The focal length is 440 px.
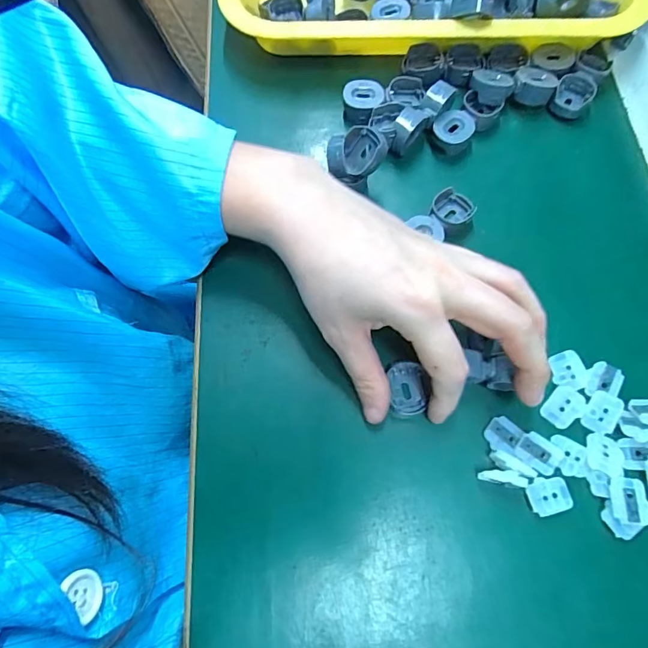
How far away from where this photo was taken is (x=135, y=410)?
236 mm

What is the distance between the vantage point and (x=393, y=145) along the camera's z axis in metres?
0.290

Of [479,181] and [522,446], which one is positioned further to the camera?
[479,181]

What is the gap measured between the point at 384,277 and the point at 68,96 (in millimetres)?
188

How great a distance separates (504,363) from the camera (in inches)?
9.13

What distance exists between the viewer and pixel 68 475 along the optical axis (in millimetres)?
173

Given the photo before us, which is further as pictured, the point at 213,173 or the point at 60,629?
the point at 213,173

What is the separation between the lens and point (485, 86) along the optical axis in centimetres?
30.3

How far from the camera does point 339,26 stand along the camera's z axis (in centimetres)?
29.7

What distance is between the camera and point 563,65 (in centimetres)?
31.1

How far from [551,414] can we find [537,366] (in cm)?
5.5

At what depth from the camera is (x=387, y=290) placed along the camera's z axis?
0.198 meters

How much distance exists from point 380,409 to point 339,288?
7.0 centimetres

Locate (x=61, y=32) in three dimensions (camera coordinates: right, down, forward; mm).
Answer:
(-131, -146, 221)

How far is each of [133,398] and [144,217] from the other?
98 millimetres

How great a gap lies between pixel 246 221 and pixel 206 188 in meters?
0.025

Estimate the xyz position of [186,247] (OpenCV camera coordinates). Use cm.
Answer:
(-7.7, -4.3, 24.6)

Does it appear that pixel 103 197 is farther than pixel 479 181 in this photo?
No

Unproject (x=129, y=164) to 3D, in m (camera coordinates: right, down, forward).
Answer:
(-0.100, -0.082, 0.227)

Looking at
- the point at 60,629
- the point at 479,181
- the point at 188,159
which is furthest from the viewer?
the point at 479,181

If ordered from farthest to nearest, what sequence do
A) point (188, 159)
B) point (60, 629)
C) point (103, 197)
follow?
point (103, 197), point (188, 159), point (60, 629)

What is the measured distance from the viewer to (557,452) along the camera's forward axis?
0.758 ft

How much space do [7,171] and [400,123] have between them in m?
0.214
